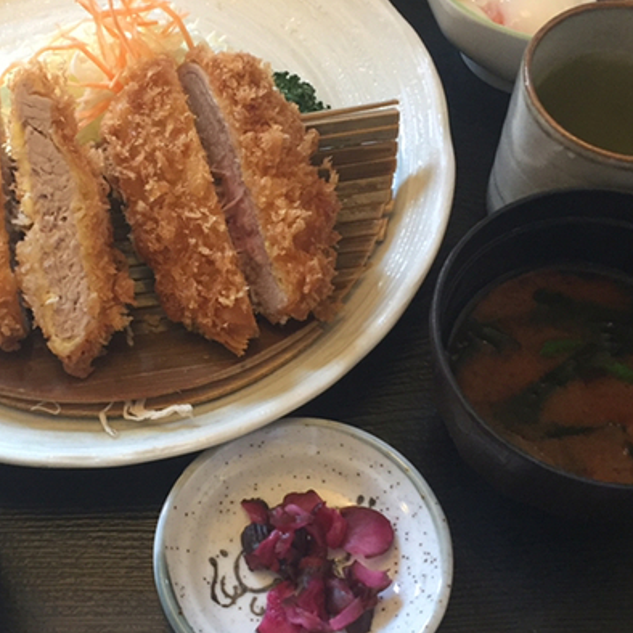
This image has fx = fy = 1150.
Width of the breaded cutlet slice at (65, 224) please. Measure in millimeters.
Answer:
28 millimeters
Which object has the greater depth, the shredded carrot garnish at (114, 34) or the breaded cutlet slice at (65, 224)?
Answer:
The shredded carrot garnish
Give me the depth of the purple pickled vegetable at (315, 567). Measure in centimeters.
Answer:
32 centimeters
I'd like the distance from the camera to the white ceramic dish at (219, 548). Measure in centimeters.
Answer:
33 centimeters
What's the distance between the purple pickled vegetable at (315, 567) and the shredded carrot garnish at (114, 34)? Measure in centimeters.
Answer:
22 centimeters
